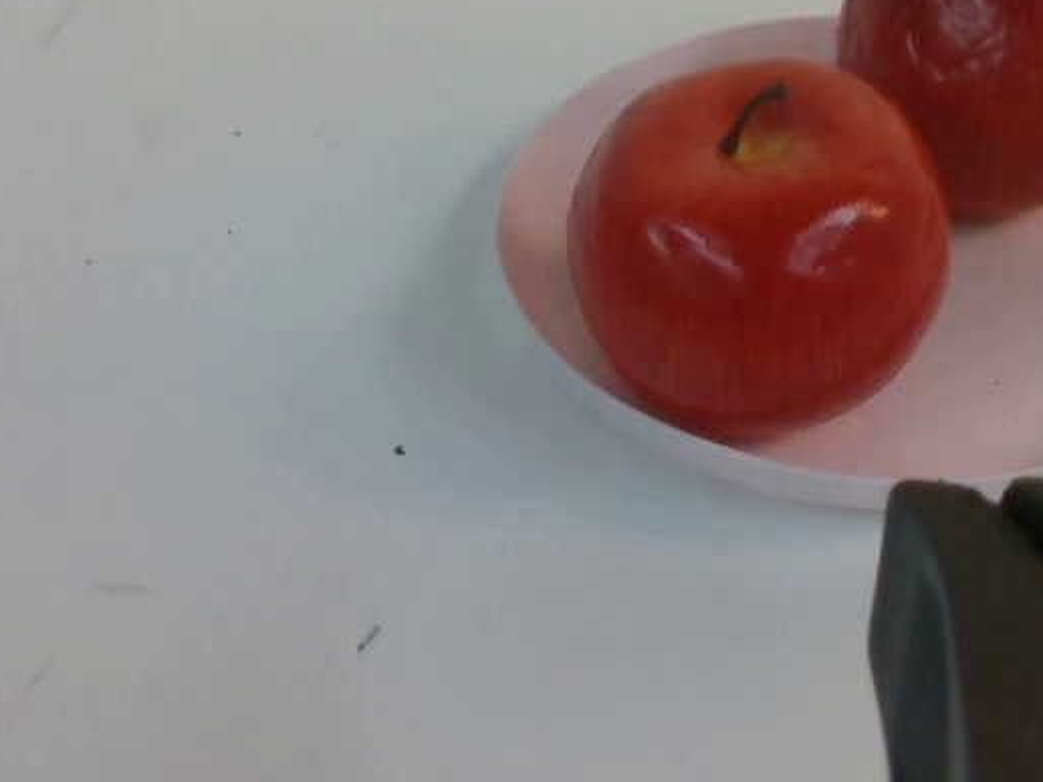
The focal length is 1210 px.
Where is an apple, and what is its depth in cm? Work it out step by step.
Pixel: (755, 248)
Opposite edges: (577, 302), (939, 193)
Apparent size = √((939 - 577)² + (302 - 193)²) = 378 px
Physical size ≈ 7.5 cm
Depth = focal length × physical size / apparent size = 1210 × 7.5 / 378 = 24.0 cm
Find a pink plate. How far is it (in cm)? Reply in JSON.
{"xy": [539, 248], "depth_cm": 32.8}
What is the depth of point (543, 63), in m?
0.418
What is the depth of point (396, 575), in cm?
26.8
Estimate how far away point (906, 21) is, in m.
0.296
